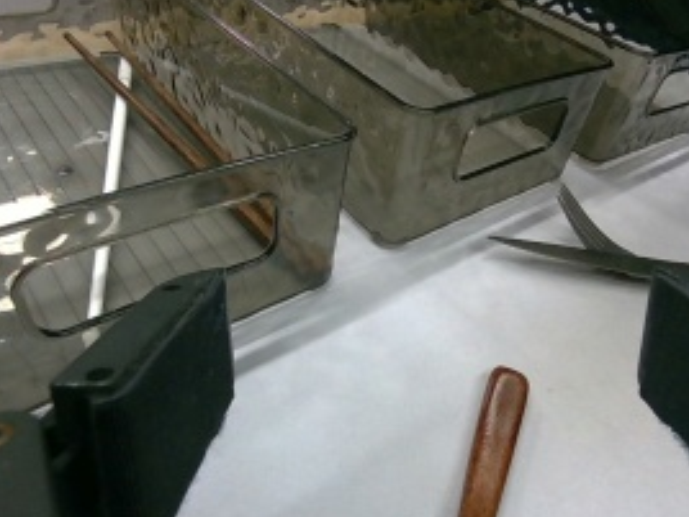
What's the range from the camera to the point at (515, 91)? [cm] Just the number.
25.0
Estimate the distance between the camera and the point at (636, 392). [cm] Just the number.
22.4
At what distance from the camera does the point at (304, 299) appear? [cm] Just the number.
24.4
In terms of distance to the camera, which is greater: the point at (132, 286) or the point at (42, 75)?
point at (42, 75)
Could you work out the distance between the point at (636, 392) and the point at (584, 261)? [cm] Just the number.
7.3
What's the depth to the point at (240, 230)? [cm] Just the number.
27.2
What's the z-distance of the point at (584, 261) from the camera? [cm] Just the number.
27.2
